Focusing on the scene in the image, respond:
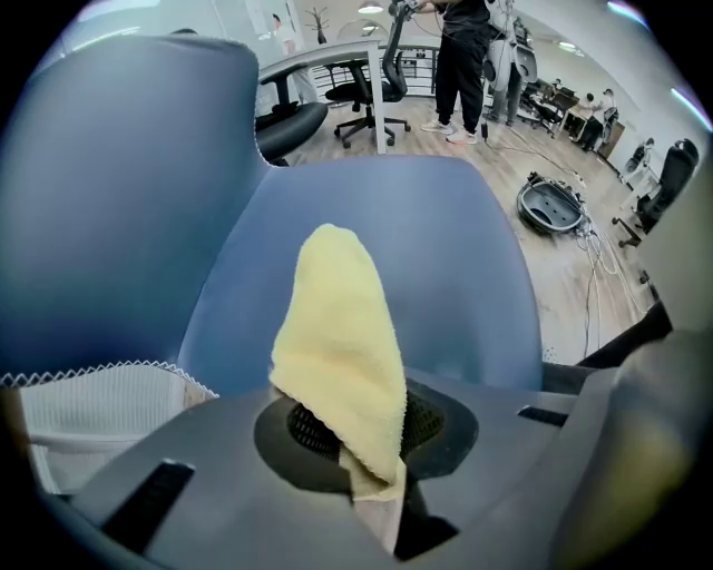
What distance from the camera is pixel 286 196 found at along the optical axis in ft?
0.718

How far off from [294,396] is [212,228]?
226 mm

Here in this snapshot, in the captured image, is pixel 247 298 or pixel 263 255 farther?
pixel 263 255

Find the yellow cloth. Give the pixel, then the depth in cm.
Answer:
(338, 333), 7.5 cm

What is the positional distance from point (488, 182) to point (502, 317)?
43.79 inches

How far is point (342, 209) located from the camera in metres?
0.191

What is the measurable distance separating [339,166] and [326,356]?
0.928 feet

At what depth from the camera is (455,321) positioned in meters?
0.121

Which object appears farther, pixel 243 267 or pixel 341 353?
pixel 243 267

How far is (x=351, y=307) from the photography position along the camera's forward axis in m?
0.079

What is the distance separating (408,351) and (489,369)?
0.067 m

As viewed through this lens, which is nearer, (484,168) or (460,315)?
(460,315)

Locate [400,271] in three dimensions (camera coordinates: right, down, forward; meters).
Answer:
(0.039, -0.012, 0.147)

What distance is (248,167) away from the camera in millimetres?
213

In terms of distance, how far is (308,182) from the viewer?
23.0 cm

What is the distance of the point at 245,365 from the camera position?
12.7 centimetres

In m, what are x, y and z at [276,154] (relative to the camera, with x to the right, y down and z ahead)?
(-0.233, -0.380, 0.393)

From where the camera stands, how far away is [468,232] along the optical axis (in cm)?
15.4
